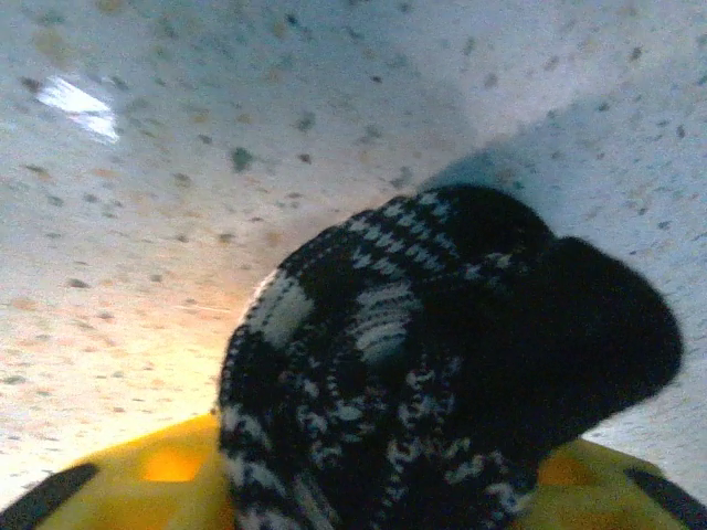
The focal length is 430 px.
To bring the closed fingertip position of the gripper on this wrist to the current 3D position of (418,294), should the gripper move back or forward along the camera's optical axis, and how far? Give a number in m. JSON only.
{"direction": "back", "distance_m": 0.017}

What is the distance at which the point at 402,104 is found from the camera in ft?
0.217

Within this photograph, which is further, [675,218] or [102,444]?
[102,444]

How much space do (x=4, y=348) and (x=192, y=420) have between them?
0.043m

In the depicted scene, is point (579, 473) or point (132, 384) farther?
point (132, 384)

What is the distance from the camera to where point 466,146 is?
0.073 m

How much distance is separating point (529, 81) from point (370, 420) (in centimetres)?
6.1

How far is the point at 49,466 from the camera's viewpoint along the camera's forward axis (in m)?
0.119

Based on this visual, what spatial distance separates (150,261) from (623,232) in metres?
0.098

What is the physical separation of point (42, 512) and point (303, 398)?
3.7 centimetres

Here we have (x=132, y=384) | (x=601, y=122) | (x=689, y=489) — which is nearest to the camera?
(x=601, y=122)

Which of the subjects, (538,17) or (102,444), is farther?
(102,444)

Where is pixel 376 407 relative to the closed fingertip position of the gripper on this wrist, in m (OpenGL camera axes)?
(0.003, 0.009, 0.019)

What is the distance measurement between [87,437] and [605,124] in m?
0.140

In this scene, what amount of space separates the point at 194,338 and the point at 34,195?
0.136 feet

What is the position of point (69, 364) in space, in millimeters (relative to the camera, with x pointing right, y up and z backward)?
(-62, -22, -93)

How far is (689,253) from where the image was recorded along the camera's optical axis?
10.3cm

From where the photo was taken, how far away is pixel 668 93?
7.3 centimetres

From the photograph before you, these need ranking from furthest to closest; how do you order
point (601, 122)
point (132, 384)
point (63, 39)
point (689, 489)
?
1. point (689, 489)
2. point (132, 384)
3. point (601, 122)
4. point (63, 39)

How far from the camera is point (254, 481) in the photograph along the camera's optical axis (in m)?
0.060

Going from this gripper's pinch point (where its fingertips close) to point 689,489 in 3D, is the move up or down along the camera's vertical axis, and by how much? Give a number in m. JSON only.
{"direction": "down", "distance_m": 0.099}

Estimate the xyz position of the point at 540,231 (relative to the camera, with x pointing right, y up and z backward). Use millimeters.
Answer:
(36, 6, -81)

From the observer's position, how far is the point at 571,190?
0.273ft

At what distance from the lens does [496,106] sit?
0.069m

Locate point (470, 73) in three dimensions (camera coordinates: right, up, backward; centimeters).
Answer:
(1.8, 2.9, -6.5)

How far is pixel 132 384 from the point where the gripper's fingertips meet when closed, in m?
0.055

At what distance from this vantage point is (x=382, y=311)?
7.7cm
